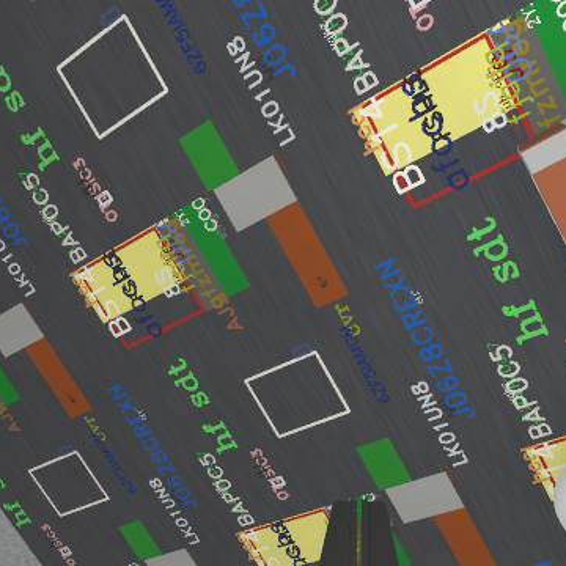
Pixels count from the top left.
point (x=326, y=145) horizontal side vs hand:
Left
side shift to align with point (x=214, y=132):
Left 75 millimetres
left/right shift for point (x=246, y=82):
Left 56 millimetres
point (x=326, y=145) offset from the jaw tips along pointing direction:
168 millimetres
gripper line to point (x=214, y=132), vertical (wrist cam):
Up 77 millimetres
